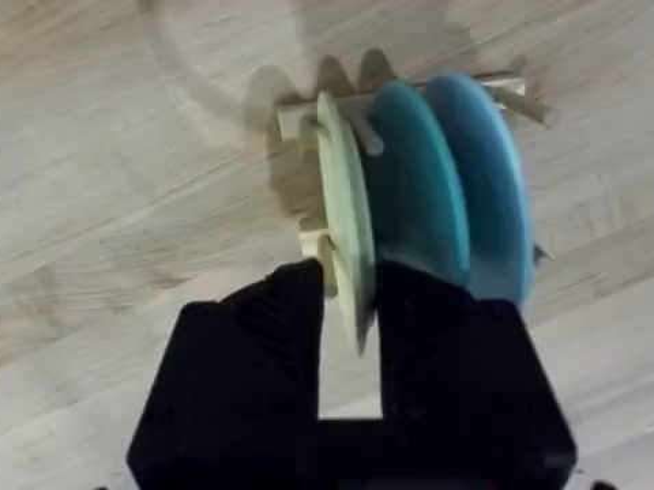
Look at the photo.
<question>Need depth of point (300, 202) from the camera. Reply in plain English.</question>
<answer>About 28.3 centimeters.</answer>
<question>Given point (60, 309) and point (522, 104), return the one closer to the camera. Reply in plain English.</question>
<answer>Going with point (522, 104).</answer>
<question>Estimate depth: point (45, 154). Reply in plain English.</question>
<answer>Roughly 26.5 centimeters from the viewpoint.</answer>
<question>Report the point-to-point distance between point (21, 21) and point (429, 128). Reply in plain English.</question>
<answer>I'd say 19.8 centimeters.</answer>
